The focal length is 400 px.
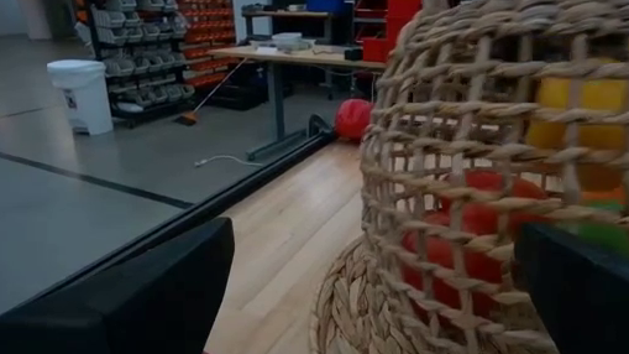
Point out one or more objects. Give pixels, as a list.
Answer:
- basket [504,192]

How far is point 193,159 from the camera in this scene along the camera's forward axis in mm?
3171

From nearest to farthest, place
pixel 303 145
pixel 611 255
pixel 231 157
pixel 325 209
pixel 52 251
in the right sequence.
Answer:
1. pixel 611 255
2. pixel 325 209
3. pixel 303 145
4. pixel 52 251
5. pixel 231 157

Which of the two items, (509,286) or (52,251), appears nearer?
(509,286)

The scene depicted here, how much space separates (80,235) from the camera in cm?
222.2

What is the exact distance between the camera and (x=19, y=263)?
2010 millimetres

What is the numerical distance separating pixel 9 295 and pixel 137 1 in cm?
301.0

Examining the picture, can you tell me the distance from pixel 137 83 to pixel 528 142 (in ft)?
14.27

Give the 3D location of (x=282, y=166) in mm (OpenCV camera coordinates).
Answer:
(-49, -17, 630)

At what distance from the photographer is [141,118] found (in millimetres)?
4006

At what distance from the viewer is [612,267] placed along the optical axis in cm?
7.2

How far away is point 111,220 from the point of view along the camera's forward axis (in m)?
2.35

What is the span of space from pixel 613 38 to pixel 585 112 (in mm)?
35

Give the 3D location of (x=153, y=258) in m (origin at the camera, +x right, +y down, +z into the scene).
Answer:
(-0.031, 0.016, 0.080)

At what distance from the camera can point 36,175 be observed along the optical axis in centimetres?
298.4

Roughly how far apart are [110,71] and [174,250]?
4.27m

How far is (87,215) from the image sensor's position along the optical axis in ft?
7.89

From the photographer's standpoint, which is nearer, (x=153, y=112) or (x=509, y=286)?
(x=509, y=286)
